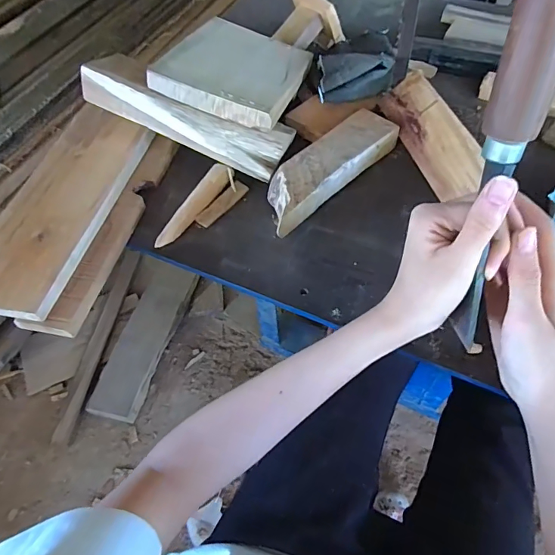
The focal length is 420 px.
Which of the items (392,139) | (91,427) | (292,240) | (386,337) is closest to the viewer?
(386,337)

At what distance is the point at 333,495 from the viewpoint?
1.589 feet

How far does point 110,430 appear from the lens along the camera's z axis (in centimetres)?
104.3

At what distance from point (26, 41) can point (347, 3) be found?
1.08m

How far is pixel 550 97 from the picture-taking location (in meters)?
0.21

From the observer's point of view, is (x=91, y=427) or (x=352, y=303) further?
(x=91, y=427)

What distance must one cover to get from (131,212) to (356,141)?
260 mm

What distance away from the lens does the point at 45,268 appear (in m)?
0.40

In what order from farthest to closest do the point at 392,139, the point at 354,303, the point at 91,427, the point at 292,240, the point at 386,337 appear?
the point at 91,427
the point at 392,139
the point at 292,240
the point at 354,303
the point at 386,337

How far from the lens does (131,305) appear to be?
130.8cm

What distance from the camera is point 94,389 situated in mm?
1098

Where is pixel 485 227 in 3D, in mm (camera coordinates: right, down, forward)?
(121, -29, 248)

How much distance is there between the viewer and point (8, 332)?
1122 mm

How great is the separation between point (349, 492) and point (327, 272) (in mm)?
264

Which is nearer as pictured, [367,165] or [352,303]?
[352,303]

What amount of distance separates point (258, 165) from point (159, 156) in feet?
0.43

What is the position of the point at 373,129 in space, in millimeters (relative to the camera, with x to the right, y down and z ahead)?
(109, -169, 484)

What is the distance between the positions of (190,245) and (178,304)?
0.83 metres

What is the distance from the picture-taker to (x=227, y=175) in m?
0.48

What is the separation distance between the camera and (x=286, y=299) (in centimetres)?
40.7

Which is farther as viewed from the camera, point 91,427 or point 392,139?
point 91,427

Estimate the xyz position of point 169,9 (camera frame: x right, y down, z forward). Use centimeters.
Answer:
(-41.5, -103.2, 163.3)

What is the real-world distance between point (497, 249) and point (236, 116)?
0.999 ft
